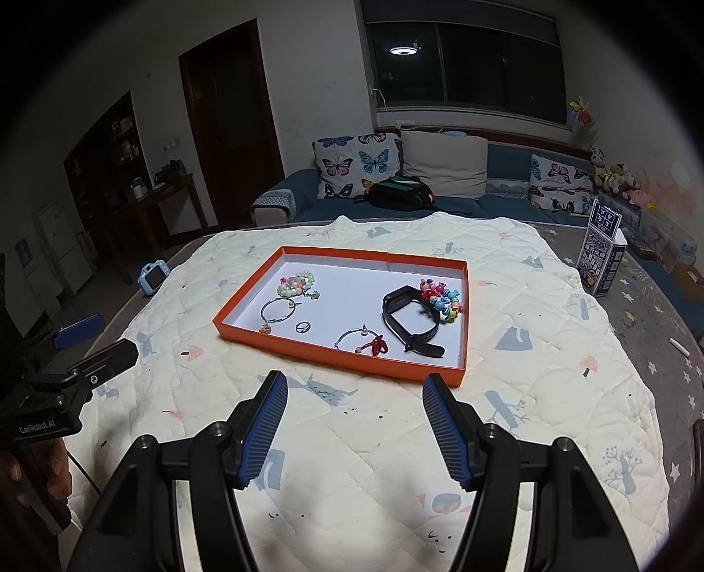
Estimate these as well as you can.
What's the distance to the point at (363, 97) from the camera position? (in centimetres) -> 159 centimetres.
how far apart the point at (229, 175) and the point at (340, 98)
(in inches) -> 50 inches.
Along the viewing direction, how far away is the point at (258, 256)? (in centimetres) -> 50 centimetres.
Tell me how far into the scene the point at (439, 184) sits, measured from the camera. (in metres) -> 1.63 metres.
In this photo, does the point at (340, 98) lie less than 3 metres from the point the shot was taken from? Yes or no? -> Yes.
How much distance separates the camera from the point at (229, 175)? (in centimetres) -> 217 centimetres.
